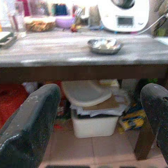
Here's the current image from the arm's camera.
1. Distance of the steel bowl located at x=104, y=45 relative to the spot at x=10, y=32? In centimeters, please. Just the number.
42.7
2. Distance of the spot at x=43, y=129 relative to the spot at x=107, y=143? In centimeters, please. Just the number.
99.4
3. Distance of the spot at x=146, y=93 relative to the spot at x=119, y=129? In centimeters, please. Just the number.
103.3
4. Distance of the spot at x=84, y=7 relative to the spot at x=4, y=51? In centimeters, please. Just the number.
62.5
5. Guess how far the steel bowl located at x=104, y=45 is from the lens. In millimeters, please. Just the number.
562
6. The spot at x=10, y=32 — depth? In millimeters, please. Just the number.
653
